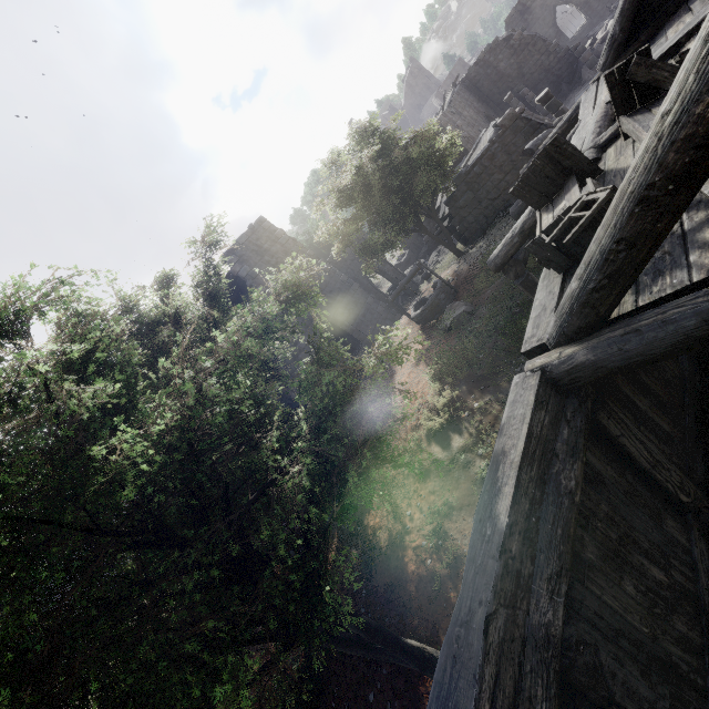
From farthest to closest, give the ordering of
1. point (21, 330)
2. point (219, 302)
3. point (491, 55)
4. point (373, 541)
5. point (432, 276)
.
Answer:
point (491, 55) → point (432, 276) → point (219, 302) → point (373, 541) → point (21, 330)

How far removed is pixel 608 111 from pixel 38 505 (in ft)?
33.6

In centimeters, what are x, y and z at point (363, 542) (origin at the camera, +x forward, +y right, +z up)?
(850, 23, -450)

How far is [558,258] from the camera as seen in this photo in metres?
4.53

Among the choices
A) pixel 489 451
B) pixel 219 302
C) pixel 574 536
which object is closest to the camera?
pixel 574 536

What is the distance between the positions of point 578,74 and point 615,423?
32.6m

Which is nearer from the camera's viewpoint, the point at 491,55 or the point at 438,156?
the point at 438,156

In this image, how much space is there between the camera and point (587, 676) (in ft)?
8.93

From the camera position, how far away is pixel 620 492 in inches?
152

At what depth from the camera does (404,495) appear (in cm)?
845

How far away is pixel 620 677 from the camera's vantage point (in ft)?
9.30

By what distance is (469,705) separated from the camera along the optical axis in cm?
226

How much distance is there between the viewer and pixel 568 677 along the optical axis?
270 centimetres

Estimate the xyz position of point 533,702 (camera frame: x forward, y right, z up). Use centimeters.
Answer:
(239, 121, -235)

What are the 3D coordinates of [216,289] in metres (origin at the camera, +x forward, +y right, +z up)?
(9.66, -3.76, 1.77)

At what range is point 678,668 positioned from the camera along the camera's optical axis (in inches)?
131

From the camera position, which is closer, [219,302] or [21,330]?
[21,330]

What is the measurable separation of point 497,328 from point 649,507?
6574 millimetres

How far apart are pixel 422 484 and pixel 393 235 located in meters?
10.5

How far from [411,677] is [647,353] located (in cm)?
621

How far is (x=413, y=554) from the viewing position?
7.12 metres

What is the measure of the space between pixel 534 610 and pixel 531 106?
118 feet

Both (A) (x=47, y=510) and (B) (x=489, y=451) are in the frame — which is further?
(B) (x=489, y=451)
